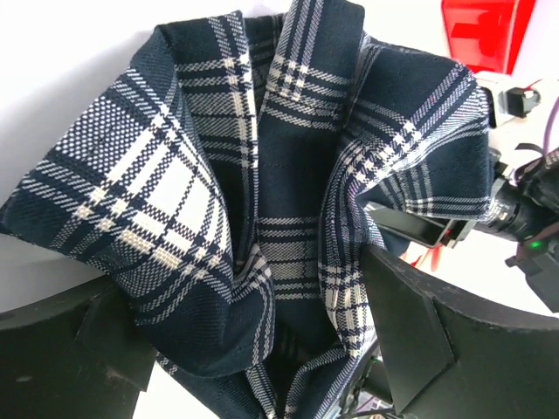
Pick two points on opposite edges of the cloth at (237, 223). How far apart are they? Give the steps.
True span ≈ 13.1 cm
Edge pixels: (143, 332), (394, 45)
Span in pixels = √((394 - 143)² + (332 - 45)²) = 381 px
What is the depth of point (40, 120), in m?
0.094
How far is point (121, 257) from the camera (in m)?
0.088
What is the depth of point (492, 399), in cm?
6.4
